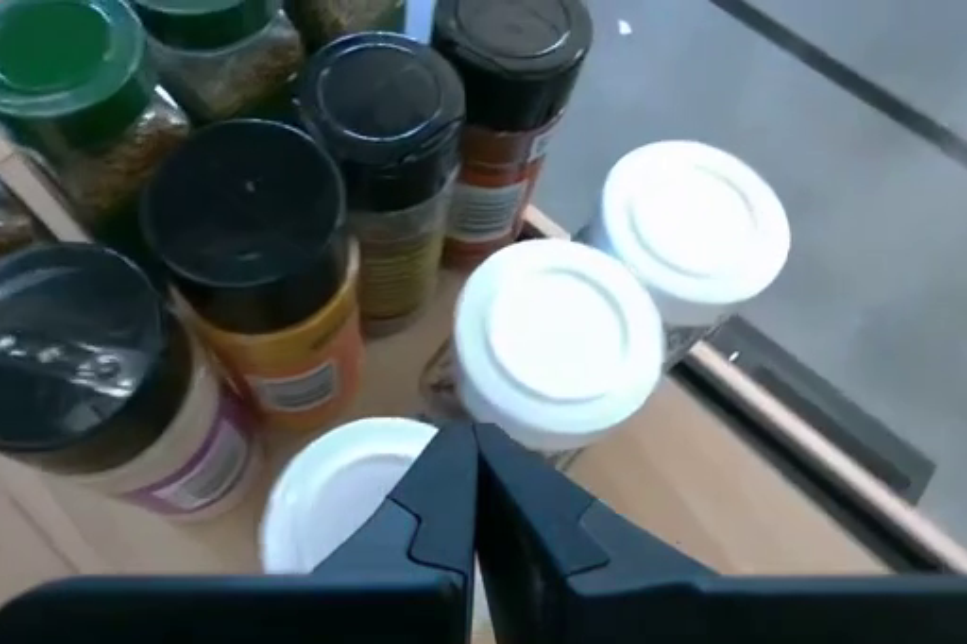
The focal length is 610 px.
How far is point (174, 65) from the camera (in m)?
0.166
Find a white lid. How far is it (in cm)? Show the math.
Position in the image: (558, 320)
Edge pixels: (559, 240), (559, 448)
Size in the image = 448 − 240 = 208 px
True size ≈ 4.5 cm
Distance = focal length × true size / size in the image = 610 × 4.5 / 208 = 13.2 cm
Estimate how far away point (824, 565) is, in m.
0.219
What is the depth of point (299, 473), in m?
0.113
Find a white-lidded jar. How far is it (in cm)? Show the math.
Position in the image: (692, 225)
Edge pixels: (622, 159), (740, 303)
Size in the image = √((740 − 622)² + (303 − 159)²) = 186 px
True size ≈ 4.3 cm
Distance = focal length × true size / size in the image = 610 × 4.3 / 186 = 14.1 cm
